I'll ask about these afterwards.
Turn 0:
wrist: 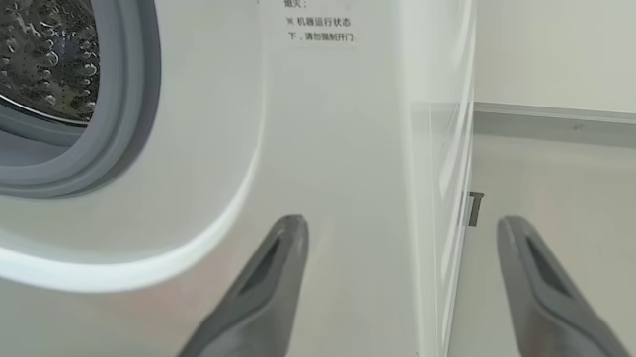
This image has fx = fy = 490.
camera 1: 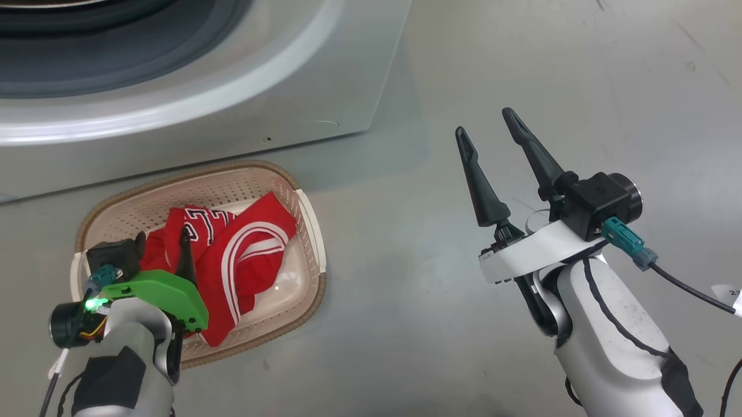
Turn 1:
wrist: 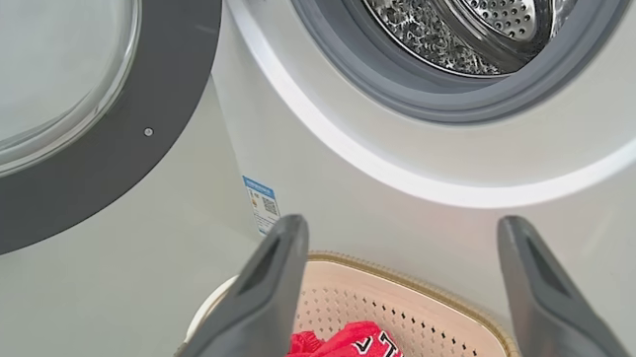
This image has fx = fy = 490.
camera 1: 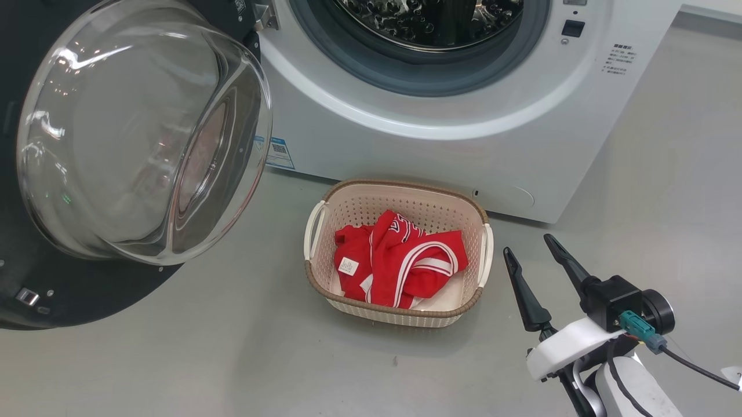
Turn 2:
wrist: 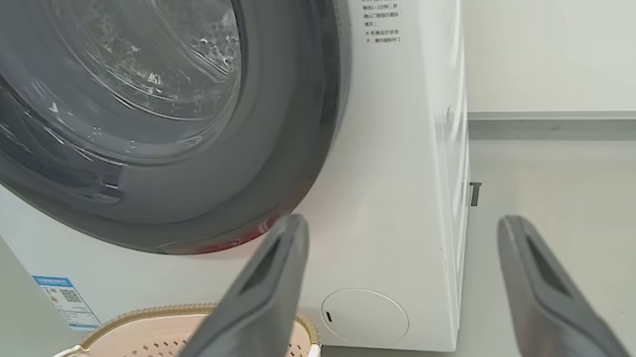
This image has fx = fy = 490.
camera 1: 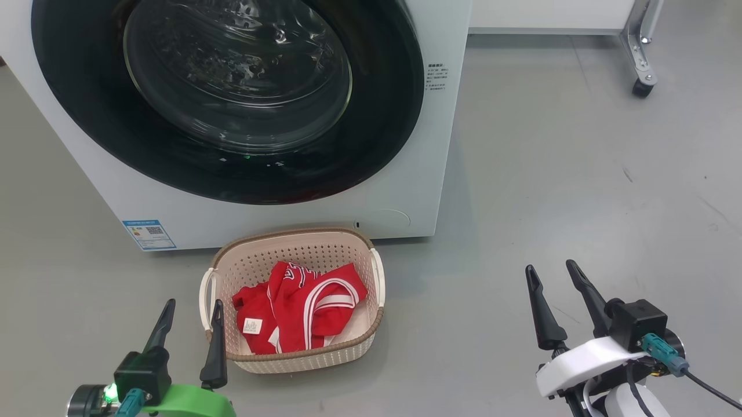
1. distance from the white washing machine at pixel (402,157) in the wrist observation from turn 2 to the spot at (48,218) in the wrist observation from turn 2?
Around 45.2 cm.
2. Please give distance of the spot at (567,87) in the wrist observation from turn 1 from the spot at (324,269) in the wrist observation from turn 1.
Around 30.6 cm.
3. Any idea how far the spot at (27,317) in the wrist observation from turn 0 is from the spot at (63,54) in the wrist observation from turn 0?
Around 33.9 cm.
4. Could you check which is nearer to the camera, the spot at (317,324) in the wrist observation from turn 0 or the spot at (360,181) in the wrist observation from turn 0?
The spot at (360,181) in the wrist observation from turn 0.
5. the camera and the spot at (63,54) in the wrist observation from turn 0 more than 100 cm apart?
No.
